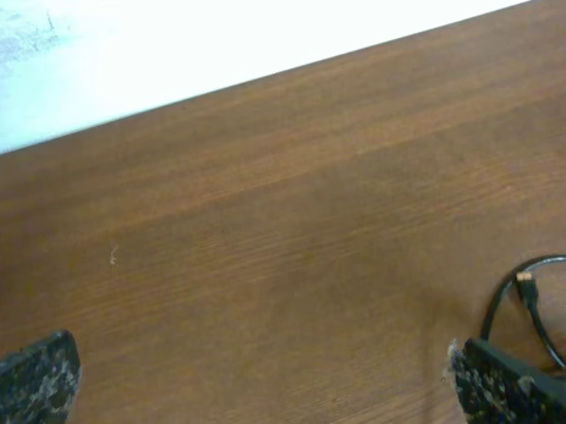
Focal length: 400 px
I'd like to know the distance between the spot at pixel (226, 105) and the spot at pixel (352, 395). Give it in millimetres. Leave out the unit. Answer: 351
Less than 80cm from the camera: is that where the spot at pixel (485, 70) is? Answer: Yep.
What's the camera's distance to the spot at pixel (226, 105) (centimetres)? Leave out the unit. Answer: 49.1
